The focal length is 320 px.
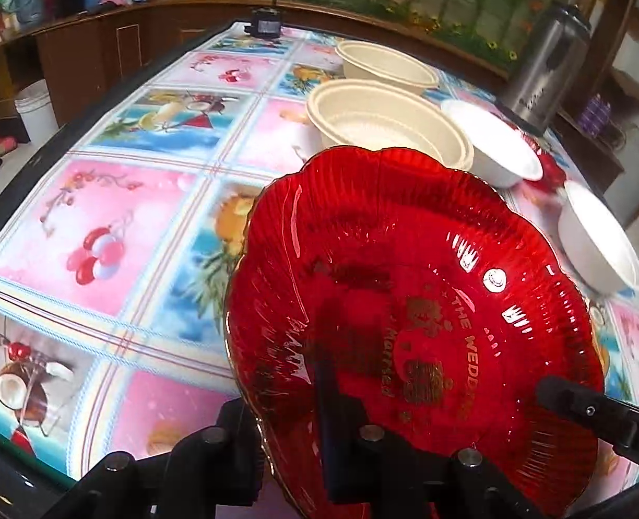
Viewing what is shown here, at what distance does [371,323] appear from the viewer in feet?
0.515

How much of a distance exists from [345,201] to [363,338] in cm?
7.0

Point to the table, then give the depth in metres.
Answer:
[98, 218], 0.181 metres

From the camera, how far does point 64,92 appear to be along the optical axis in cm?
106.4

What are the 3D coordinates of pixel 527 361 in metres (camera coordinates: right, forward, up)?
(0.127, 0.158, -0.057)

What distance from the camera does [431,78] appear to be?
1.260ft

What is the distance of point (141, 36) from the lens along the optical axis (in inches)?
40.00

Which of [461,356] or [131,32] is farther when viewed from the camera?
[131,32]

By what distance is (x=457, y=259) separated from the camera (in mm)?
190

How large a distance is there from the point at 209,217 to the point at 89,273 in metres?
0.085

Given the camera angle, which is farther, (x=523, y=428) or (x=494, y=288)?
(x=494, y=288)

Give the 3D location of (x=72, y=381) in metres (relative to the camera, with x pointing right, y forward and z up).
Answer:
(-0.120, 0.114, -0.057)

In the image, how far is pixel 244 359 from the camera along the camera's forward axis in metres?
0.097

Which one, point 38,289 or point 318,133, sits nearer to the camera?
point 38,289

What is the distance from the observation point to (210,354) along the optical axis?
0.479 feet

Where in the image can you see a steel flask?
[547, 61]

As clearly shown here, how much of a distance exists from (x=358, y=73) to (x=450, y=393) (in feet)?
1.204

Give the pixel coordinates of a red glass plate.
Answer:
[411,281]

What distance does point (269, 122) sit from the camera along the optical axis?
287 mm

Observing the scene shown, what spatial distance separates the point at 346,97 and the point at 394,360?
0.243m
